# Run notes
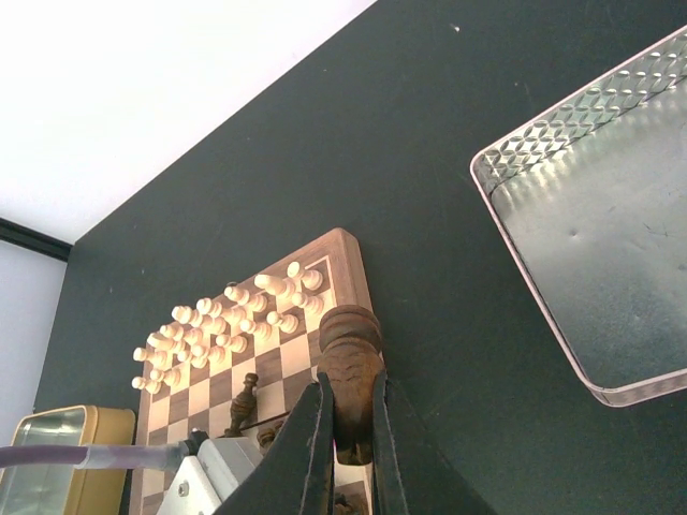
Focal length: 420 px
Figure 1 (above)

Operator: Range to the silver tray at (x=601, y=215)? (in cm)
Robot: 27.2 cm.
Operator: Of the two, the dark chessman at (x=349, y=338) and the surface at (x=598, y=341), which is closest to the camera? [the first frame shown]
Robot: The dark chessman at (x=349, y=338).
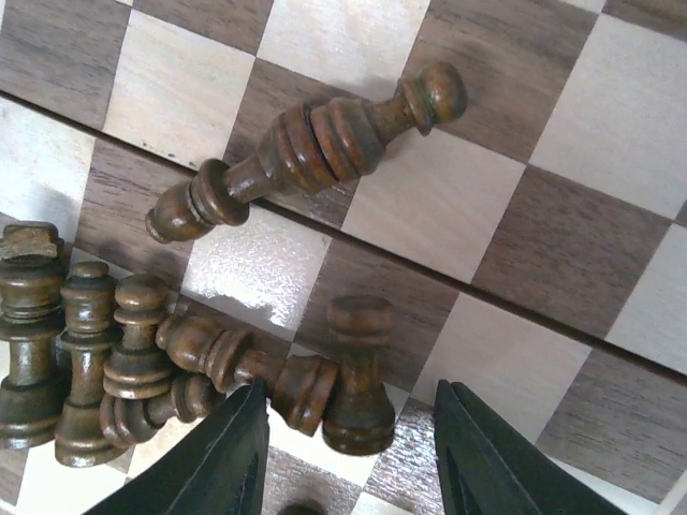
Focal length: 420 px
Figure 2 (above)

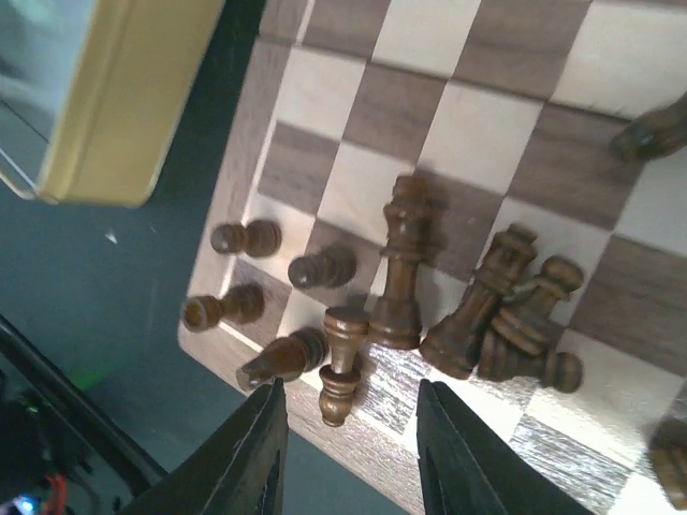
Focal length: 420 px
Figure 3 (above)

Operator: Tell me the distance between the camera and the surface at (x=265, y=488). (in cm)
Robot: 8.0 cm.
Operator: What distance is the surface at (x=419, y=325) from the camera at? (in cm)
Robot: 13.2 cm.
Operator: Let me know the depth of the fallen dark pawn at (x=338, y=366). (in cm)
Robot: 14.8 cm.
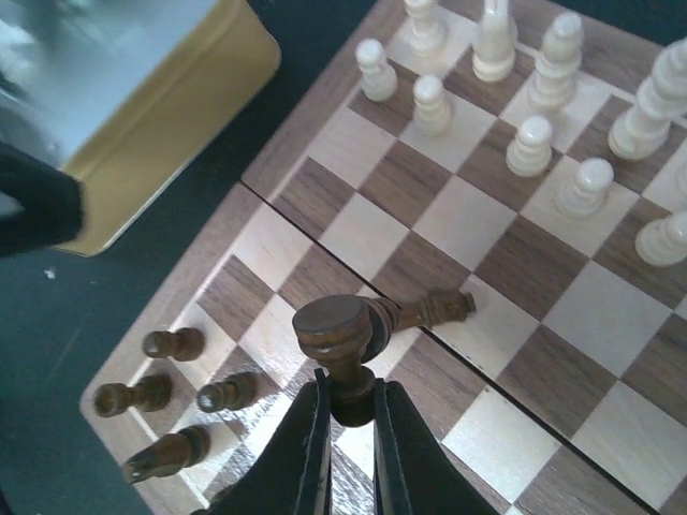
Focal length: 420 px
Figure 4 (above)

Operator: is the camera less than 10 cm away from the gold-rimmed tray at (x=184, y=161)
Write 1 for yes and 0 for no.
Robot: 0
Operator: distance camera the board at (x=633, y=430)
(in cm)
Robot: 14.0 cm.
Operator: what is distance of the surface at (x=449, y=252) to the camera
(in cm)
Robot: 17.0 cm.
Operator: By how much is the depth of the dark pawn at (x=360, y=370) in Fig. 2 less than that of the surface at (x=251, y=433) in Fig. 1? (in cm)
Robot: 25.5 cm.
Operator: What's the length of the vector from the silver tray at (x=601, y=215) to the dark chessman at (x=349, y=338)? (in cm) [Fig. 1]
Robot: 24.5 cm.
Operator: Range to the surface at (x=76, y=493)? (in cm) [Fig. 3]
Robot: 27.0 cm.
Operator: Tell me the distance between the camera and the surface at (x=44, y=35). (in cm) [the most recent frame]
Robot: 30.9 cm.
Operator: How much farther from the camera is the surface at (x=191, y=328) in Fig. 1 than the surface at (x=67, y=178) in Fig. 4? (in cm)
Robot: 33.7 cm.
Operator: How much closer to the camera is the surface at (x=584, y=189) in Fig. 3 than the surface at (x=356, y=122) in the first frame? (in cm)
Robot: 33.7 cm.
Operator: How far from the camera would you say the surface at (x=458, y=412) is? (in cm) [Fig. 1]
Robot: 28.0 cm.
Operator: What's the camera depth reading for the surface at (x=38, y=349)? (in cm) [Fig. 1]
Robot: 77.1 cm.
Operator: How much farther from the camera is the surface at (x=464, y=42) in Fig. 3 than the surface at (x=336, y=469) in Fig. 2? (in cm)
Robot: 2.5 cm.
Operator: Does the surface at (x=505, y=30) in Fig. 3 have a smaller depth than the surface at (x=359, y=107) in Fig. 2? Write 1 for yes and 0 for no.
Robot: 0
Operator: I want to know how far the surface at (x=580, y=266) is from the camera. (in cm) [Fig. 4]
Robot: 15.4 cm.
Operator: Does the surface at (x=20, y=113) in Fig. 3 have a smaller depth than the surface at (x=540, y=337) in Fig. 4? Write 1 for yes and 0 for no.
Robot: 0
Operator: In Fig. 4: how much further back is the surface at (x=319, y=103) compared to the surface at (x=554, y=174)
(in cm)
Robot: 3.9 cm.
